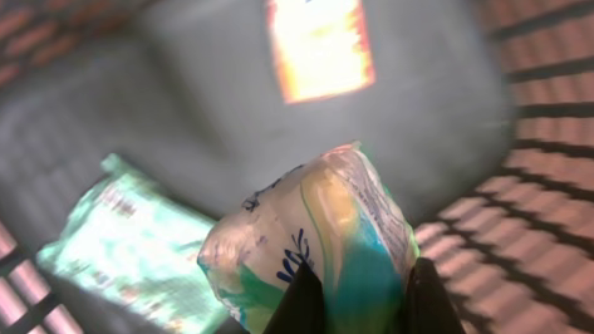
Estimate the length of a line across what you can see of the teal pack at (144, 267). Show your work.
Real span: about 7.6 cm
Edge pixels: (120, 304), (185, 208)
Apparent span = sqrt((185 - 120)^2 + (304 - 208)^2) = 116 px
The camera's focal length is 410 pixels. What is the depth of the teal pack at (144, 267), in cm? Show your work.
Depth = focal length * real span / apparent span = 410 * 7.6 / 116 = 26.9 cm
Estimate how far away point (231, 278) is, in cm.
10.5
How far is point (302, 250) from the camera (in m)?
0.085
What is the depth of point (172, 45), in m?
0.283
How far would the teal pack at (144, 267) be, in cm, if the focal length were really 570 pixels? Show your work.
Depth = focal length * real span / apparent span = 570 * 7.6 / 116 = 37.3 cm
